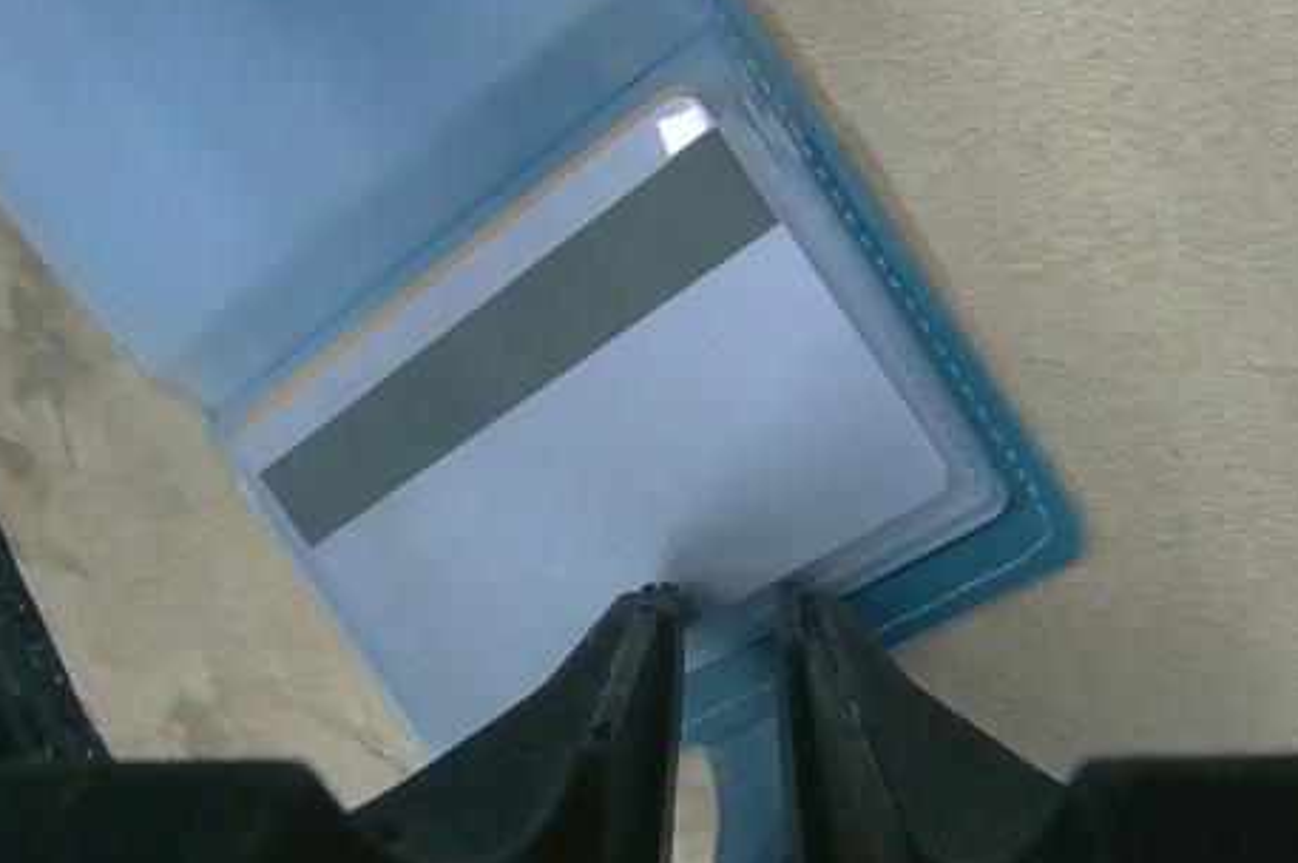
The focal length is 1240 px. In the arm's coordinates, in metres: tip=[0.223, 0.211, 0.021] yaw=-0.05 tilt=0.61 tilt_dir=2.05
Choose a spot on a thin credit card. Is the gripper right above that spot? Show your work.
Thin credit card: at (603, 418)
Spot straight below the gripper: (747, 622)
Offset right in the picture ≈ -0.018 m
Offset up in the picture ≈ 0.025 m
Picture right, in the arm's axes = (cos(yaw), sin(yaw)) = (cos(-0.05), sin(-0.05)) = (0.999, -0.050)
Picture up, in the arm's axes = (-sin(yaw), cos(yaw)) = (0.050, 0.999)
Move = offset right × picture right + offset up × picture up = -0.018 × (0.999, -0.050) + 0.025 × (0.050, 0.999) = (-0.017, 0.026) m
Goal = tip + move = (0.223, 0.211) + (-0.017, 0.026) = (0.206, 0.237) m
Length of the move = √((-0.017)² + 0.026²) = 0.031 m
Lined up (within 0.02 m)? 0.031 ≥ 0.02, so no
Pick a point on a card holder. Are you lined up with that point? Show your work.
Card holder: at (319, 18)
Spot straight below the gripper: (747, 622)
Offset right in the picture ≈ -0.052 m
Offset up in the picture ≈ 0.074 m
Picture right, in the arm's axes = (cos(yaw), sin(yaw)) = (cos(-0.05), sin(-0.05)) = (0.999, -0.050)
Picture up, in the arm's axes = (-sin(yaw), cos(yaw)) = (0.050, 0.999)
Move = offset right × picture right + offset up × picture up = -0.052 × (0.999, -0.050) + 0.074 × (0.050, 0.999) = (-0.048, 0.077) m
Goal = tip + move = (0.223, 0.211) + (-0.048, 0.077) = (0.175, 0.288) m
Length of the move = √((-0.048)² + 0.077²) = 0.091 m
Lined up (within 0.02 m)? 0.091 ≥ 0.02, so no
